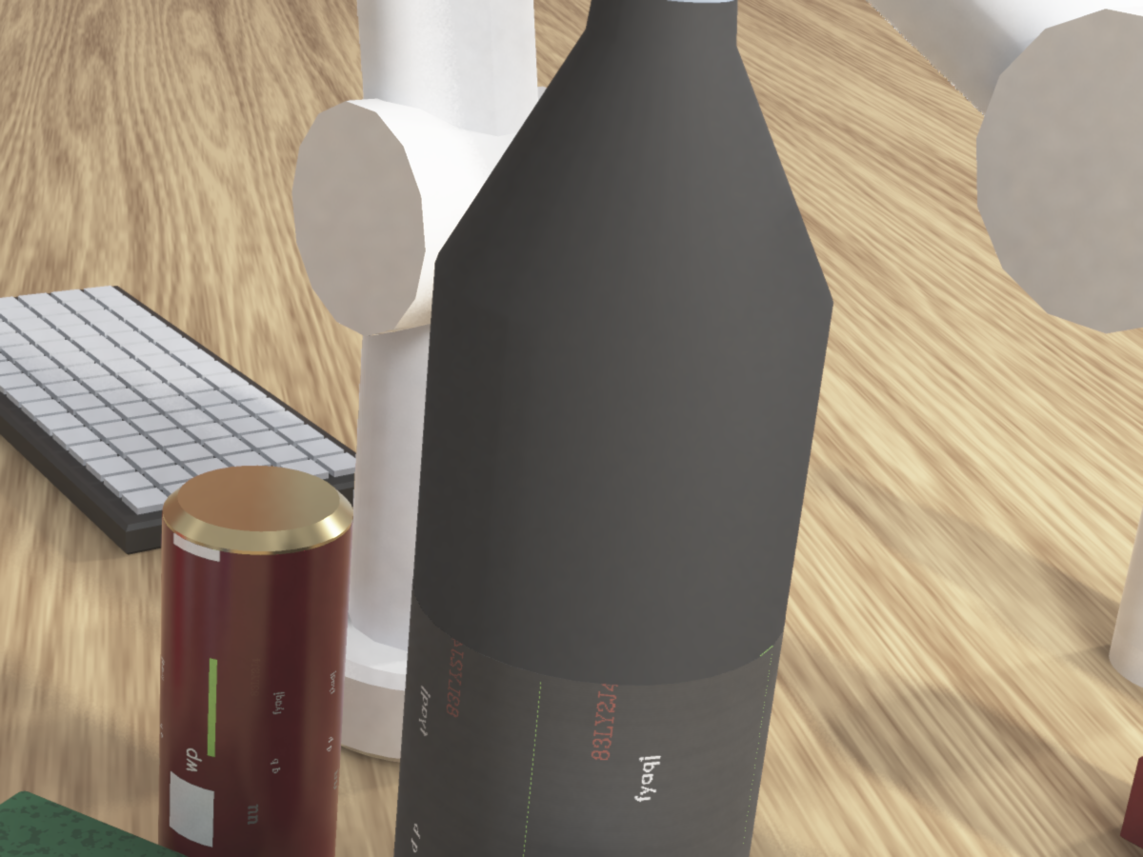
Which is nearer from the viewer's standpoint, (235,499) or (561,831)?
(561,831)

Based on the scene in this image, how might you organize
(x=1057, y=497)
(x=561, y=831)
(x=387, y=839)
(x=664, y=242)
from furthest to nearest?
(x=1057, y=497)
(x=387, y=839)
(x=561, y=831)
(x=664, y=242)

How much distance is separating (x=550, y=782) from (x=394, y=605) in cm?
24.4

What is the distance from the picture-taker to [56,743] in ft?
2.069

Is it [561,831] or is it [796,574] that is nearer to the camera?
[561,831]

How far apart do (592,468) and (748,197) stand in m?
0.064

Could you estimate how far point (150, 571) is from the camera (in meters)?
0.756

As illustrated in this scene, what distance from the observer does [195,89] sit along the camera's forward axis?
1.619 metres

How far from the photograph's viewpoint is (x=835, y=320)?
1.164m

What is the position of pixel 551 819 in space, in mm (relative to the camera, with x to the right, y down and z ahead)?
(-4, 86, 404)

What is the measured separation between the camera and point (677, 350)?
0.364m

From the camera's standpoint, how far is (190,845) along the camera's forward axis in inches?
20.81

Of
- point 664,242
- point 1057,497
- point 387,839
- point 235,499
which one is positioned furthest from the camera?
point 1057,497

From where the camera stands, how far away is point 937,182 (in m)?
1.554

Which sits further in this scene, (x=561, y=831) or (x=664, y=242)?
(x=561, y=831)

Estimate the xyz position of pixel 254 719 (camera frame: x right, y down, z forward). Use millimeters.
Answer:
(-88, 81, 510)

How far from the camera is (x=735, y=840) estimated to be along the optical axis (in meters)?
0.429

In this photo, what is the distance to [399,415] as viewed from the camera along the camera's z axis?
24.13 inches

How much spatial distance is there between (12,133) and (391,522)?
90.5cm

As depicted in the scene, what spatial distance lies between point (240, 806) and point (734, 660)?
18.5 centimetres

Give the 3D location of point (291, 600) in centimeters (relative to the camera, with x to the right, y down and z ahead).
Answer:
(-7.6, 4.7, 49.9)

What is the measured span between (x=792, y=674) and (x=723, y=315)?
38.2cm

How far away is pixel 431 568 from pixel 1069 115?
184mm
